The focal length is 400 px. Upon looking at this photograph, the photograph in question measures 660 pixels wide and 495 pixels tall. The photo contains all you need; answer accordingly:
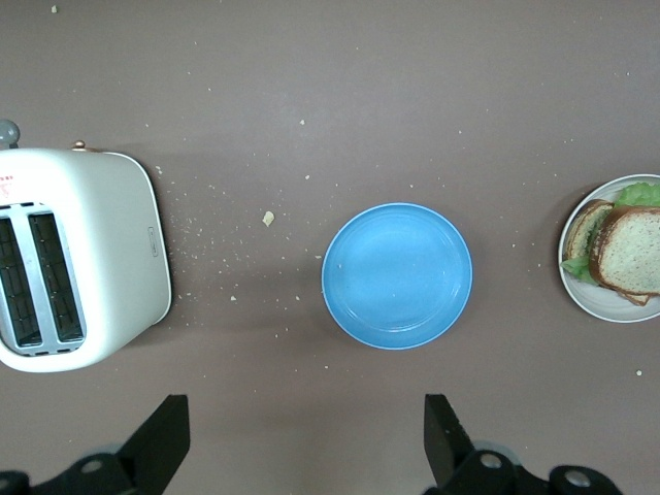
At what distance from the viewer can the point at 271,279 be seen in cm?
54.9

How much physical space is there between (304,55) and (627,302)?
546mm

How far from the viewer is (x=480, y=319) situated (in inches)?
22.09

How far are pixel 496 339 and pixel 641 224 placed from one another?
8.98 inches

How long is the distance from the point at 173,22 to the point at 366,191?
320mm

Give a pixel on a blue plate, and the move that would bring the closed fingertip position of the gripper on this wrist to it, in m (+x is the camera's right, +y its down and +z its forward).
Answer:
(397, 275), offset (0.098, -0.030, 0.380)

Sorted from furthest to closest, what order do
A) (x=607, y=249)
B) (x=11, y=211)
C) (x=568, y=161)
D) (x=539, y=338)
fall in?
(x=539, y=338)
(x=568, y=161)
(x=607, y=249)
(x=11, y=211)

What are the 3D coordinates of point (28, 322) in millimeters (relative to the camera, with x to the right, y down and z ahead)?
(-310, 71, 402)

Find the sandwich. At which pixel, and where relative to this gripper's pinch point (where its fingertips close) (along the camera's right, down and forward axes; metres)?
[629,253], offset (0.368, -0.061, 0.313)

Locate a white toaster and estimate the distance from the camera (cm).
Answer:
(73,259), 37.7 cm

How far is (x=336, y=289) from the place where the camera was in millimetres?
541

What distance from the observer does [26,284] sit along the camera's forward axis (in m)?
0.402

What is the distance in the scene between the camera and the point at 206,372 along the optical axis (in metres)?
0.572

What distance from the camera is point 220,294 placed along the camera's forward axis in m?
0.552

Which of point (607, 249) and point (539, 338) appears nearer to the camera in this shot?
point (607, 249)

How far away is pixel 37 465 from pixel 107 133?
504 mm

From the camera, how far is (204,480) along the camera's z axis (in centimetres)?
60.2

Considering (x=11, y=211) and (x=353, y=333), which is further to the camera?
(x=353, y=333)

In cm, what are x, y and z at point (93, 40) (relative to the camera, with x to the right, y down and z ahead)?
(-30.0, -26.4, 49.5)

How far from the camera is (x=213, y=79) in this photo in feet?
1.654
